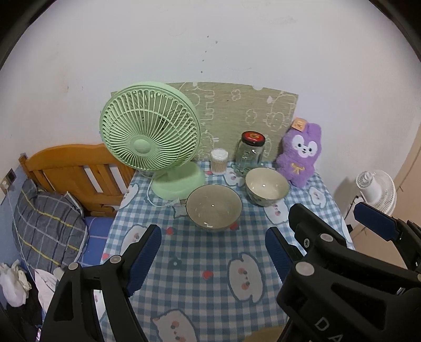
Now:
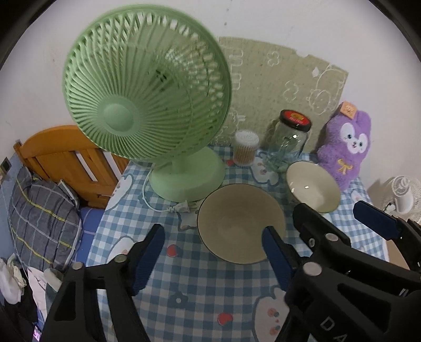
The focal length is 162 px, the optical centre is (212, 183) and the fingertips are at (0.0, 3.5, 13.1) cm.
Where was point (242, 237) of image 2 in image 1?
[216, 219]
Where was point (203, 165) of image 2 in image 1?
[189, 175]
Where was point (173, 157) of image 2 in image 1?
[170, 168]
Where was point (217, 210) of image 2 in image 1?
[198, 202]
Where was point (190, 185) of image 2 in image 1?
[180, 189]
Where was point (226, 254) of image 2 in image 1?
[207, 231]
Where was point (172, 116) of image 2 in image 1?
[170, 144]
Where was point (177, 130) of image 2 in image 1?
[173, 152]
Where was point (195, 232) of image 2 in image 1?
[185, 218]
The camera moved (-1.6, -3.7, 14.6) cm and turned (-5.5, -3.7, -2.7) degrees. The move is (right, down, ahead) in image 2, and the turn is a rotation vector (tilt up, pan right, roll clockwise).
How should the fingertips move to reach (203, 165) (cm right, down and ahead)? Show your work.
In image 1: (189, 175)
Lens distortion: small
With the camera's turn undone = (189, 175) rotated by (5.5, 3.7, 2.7) degrees = (200, 159)
Shift in y = 159 − 165 = -6 px, too small to triangulate
Estimated depth ≈ 35.2 cm
Right of the camera = (x − centre x) × depth ÷ focal length = (203 − 212) × 35.2 ÷ 162 = -2.0 cm
Down from the camera = (y − centre y) × depth ÷ focal length = (165 − 183) × 35.2 ÷ 162 = -3.9 cm
Offset = (right, down, depth) − fingertips = (-2.0, -3.9, 35.2) − (0.0, 3.5, 13.1) = (-2.0, -7.4, 22.1) cm
Would closing now pinch that exact spot? no
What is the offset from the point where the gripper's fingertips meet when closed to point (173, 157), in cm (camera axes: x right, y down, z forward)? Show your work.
In image 1: (170, 168)
Lens distortion: small
With the camera's turn undone = (170, 168) rotated by (5.5, 3.7, 2.7) degrees = (182, 151)
Shift in x = 182 − 173 = 9 px, too small to triangulate
Estimated depth ≈ 21.3 cm
Right of the camera ≈ -5.3 cm
Down from the camera ≈ -3.6 cm
Offset = (right, down, depth) − fingertips = (-5.3, -3.6, 21.3) − (0.0, 3.5, 13.1) = (-5.3, -7.1, 8.2) cm
Would closing now pinch that exact spot? no
